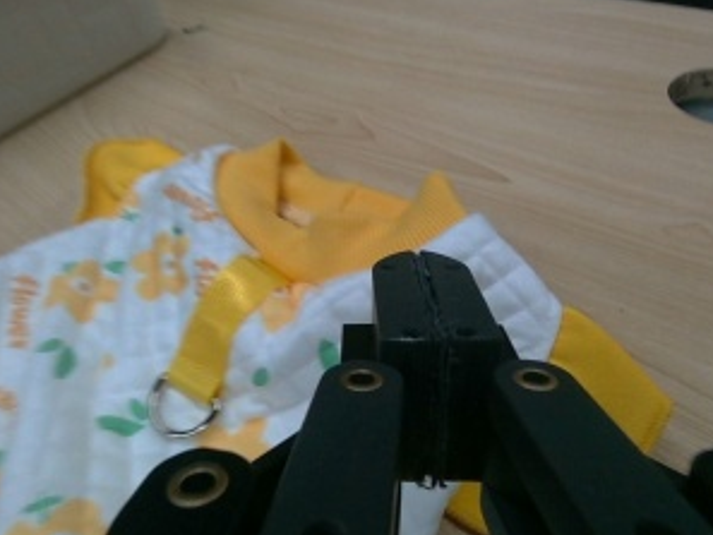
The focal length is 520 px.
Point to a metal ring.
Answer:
[181,409]

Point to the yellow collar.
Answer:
(332, 217)

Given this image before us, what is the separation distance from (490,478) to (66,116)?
13.08 inches

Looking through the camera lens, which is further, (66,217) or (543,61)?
(543,61)

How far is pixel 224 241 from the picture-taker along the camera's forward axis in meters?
0.182

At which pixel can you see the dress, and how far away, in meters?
(44, 337), 0.183 meters

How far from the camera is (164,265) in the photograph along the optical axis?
0.185m

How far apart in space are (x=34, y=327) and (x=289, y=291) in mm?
94

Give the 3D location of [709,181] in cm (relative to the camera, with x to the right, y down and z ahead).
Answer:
(14.4, -3.5, 20.7)

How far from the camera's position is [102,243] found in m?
0.208

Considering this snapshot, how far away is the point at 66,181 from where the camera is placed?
272 millimetres

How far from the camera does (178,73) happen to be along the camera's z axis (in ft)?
1.085

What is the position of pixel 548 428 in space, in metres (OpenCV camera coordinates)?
(0.022, 0.019, 0.060)

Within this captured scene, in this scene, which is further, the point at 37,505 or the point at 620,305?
the point at 620,305

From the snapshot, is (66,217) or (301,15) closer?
(66,217)

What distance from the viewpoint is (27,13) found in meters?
0.283

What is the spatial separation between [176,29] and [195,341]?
0.297 meters

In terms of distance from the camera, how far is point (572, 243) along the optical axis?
196 mm

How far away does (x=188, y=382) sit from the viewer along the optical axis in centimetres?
16.3
